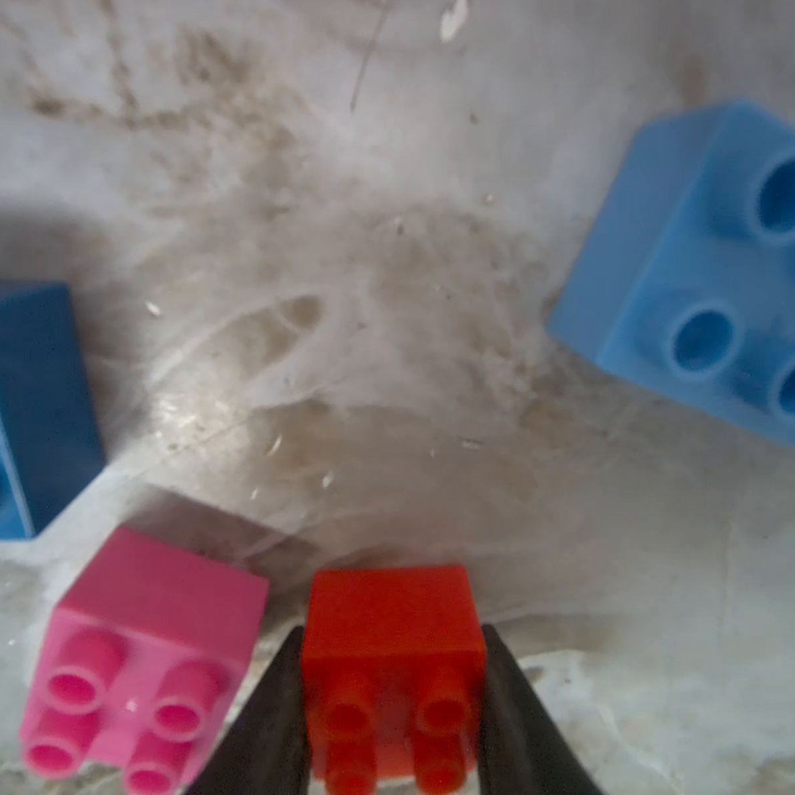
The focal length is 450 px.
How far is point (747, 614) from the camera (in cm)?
10.3
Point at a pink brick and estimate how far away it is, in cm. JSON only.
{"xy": [155, 619], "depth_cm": 7.5}
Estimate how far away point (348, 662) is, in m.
0.075
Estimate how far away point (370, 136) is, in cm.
6.5
